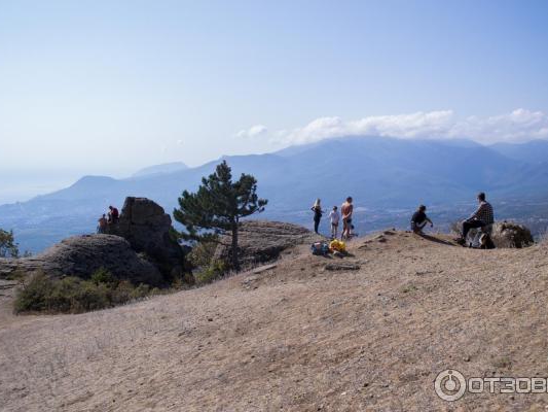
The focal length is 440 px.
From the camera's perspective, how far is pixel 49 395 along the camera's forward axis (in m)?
7.70

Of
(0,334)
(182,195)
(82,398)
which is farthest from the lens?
(182,195)

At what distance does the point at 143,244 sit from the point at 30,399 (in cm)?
1995

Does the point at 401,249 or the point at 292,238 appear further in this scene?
the point at 292,238

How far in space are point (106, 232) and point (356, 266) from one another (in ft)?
62.7

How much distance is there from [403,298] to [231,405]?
415 centimetres

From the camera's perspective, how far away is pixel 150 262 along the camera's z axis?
84.4 feet

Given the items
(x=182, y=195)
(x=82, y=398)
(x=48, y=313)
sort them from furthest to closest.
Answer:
(x=182, y=195) > (x=48, y=313) > (x=82, y=398)

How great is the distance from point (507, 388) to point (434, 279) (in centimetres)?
499

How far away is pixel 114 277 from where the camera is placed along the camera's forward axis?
20094 millimetres

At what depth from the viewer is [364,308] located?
8376 mm

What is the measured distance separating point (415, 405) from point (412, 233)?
1230 centimetres

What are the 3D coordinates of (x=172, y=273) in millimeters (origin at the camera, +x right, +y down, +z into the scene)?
(-6054, 4016, 26376)

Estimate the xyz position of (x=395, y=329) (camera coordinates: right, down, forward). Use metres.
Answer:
(1.90, 1.93, 6.90)

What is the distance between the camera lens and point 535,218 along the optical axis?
74.1 meters

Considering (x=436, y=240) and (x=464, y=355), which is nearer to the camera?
(x=464, y=355)

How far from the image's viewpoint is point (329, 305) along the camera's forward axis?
906 cm

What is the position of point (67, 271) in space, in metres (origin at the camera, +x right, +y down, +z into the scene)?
(-9.01, 2.85, 19.38)

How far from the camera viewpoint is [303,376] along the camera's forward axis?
6.06m

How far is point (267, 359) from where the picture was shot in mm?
7013

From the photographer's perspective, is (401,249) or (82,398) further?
(401,249)

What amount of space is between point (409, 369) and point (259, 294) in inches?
258

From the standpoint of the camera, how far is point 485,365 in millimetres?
4996
